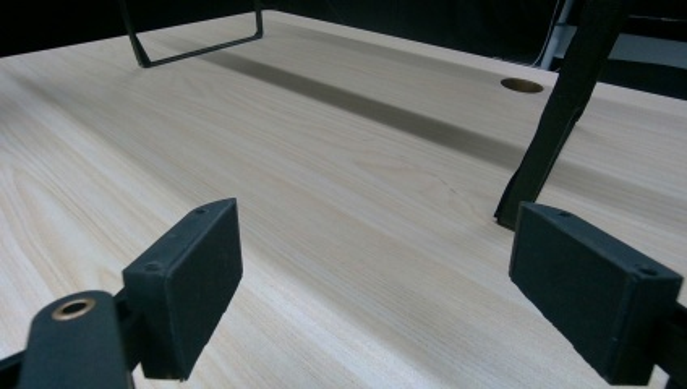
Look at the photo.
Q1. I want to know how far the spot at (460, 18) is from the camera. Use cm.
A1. 212.1 cm

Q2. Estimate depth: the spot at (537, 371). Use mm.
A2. 186 mm

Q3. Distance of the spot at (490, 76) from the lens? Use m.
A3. 0.522 m

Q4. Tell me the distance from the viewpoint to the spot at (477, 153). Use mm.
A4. 357 mm

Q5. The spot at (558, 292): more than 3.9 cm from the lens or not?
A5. Yes

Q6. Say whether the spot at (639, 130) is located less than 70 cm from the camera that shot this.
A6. Yes

